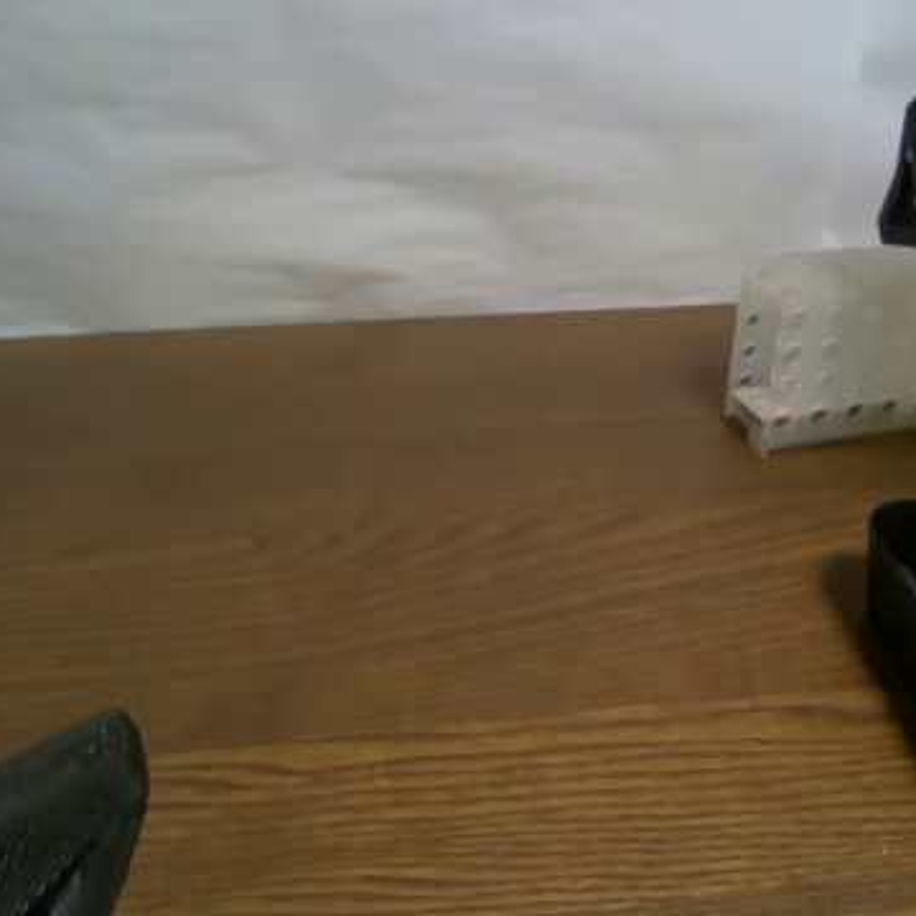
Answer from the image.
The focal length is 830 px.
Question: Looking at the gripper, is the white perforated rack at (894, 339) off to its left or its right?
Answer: right

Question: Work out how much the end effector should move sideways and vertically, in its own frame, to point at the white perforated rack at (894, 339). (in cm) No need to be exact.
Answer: 18 right / 6 down

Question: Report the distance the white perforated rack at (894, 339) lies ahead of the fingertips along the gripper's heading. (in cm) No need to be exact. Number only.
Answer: 36

